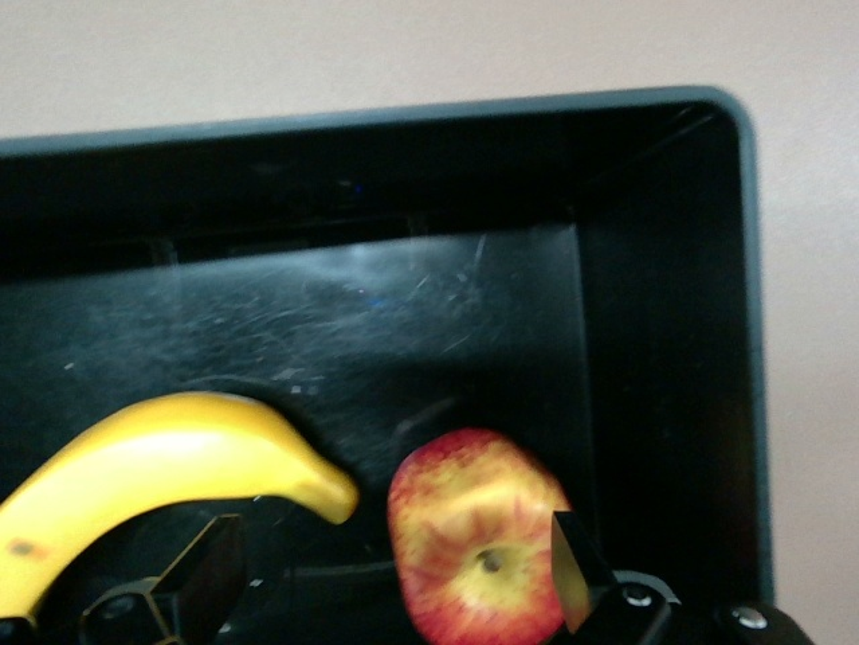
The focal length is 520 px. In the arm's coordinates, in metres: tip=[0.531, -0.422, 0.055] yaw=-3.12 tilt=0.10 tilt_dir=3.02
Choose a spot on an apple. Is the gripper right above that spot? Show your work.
Apple: at (477, 536)
Where the gripper would land: (399, 504)
Error right in the picture ≈ 0.025 m
Error up in the picture ≈ -0.006 m
Picture right, in the arm's axes = (cos(yaw), sin(yaw)) = (cos(-3.12), sin(-3.12)) = (-1.000, -0.022)
Picture up, in the arm's axes = (-sin(yaw), cos(yaw)) = (0.022, -1.000)
Move = error right × picture right + error up × picture up = 0.025 × (-1.000, -0.022) + (-0.006) × (0.022, -1.000) = (-0.025, 0.005) m
Goal = tip + move = (0.531, -0.422) + (-0.025, 0.005) = (0.506, -0.417) m
Distance to move = √((-0.025)² + 0.005²) = 0.025 m
Lined up (within 0.02 m)? 0.025 ≥ 0.02, so no
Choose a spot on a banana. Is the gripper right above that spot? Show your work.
Banana: at (146, 462)
Where the gripper would land: (399, 504)
Error right in the picture ≈ -0.087 m
Error up in the picture ≈ 0.016 m
Picture right, in the arm's axes = (cos(yaw), sin(yaw)) = (cos(-3.12), sin(-3.12)) = (-1.000, -0.022)
Picture up, in the arm's axes = (-sin(yaw), cos(yaw)) = (0.022, -1.000)
Move = error right × picture right + error up × picture up = -0.087 × (-1.000, -0.022) + 0.016 × (0.022, -1.000) = (0.087, -0.014) m
Goal = tip + move = (0.531, -0.422) + (0.087, -0.014) = (0.618, -0.436) m
Distance to move = √(0.087² + (-0.014)²) = 0.088 m
Lined up (within 0.02 m)? 0.088 ≥ 0.02, so no
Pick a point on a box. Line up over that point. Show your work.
Box: at (401, 116)
Where the gripper would land: (399, 504)
Error right in the picture ≈ 0.002 m
Error up in the picture ≈ 0.114 m
Picture right, in the arm's axes = (cos(yaw), sin(yaw)) = (cos(-3.12), sin(-3.12)) = (-1.000, -0.022)
Picture up, in the arm's axes = (-sin(yaw), cos(yaw)) = (0.022, -1.000)
Move = error right × picture right + error up × picture up = 0.002 × (-1.000, -0.022) + 0.114 × (0.022, -1.000) = (0.001, -0.114) m
Goal = tip + move = (0.531, -0.422) + (0.001, -0.114) = (0.532, -0.536) m
Distance to move = √(0.001² + (-0.114)²) = 0.114 m
Lined up before moving (within 0.02 m)? 0.114 ≥ 0.02, so no
